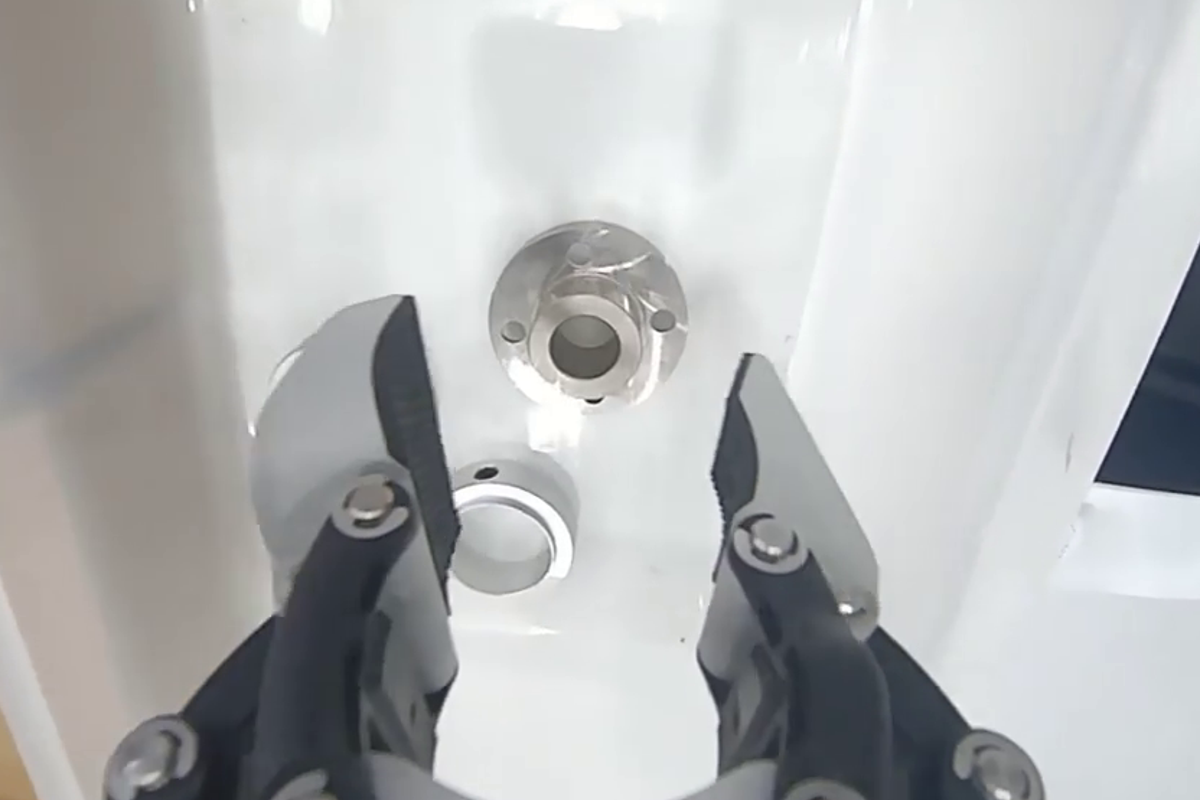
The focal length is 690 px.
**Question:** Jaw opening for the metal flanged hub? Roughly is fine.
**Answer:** 6 cm

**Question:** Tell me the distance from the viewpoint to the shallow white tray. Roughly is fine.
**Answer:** 17 cm

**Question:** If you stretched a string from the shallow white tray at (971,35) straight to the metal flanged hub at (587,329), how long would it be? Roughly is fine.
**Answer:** 12 cm

